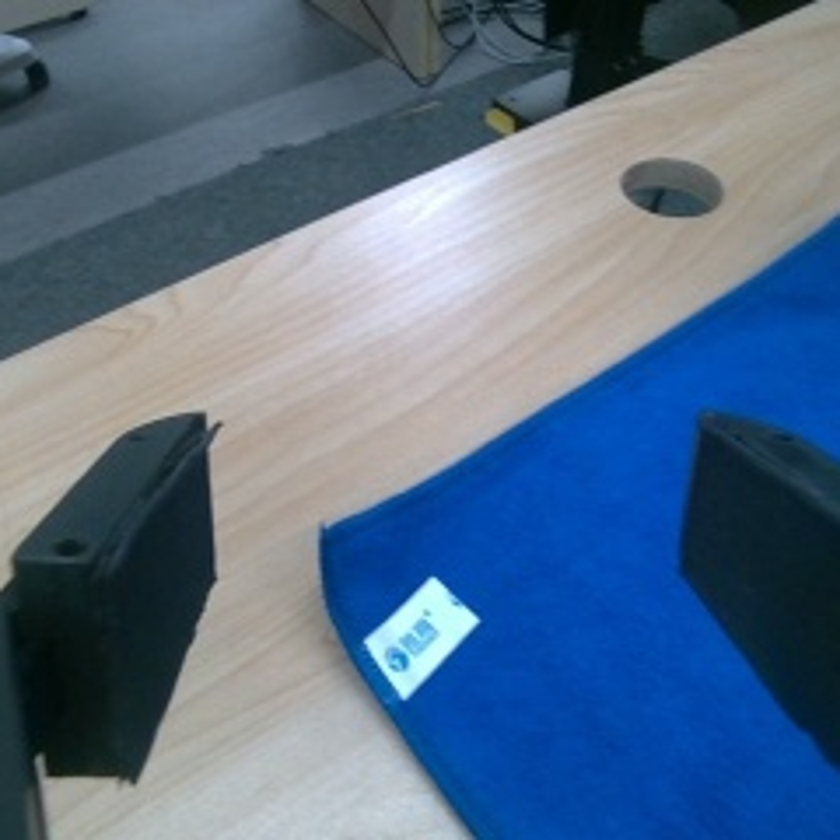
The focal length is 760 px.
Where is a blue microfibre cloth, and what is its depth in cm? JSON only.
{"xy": [596, 726], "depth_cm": 21.9}
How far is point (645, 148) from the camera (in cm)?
39.8
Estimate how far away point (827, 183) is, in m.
0.371
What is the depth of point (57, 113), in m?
1.572
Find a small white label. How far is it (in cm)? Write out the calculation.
Pixel: (425, 628)
Edges: (383, 671), (455, 599)
Span in the image = √((455 − 383)² + (671 − 599)²) = 102 px
True span ≈ 3.2 cm
Distance = focal length × true span ÷ span in the image = 760 × 3.2 ÷ 102 = 23.8 cm
